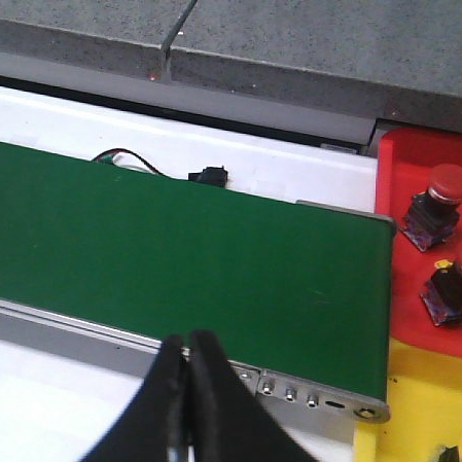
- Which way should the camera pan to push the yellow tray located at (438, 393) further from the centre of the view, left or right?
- Left
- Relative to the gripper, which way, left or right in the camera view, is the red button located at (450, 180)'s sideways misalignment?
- Right
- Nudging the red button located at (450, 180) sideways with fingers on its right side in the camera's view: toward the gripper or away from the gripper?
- Toward the gripper
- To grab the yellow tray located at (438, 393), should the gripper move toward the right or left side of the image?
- Right
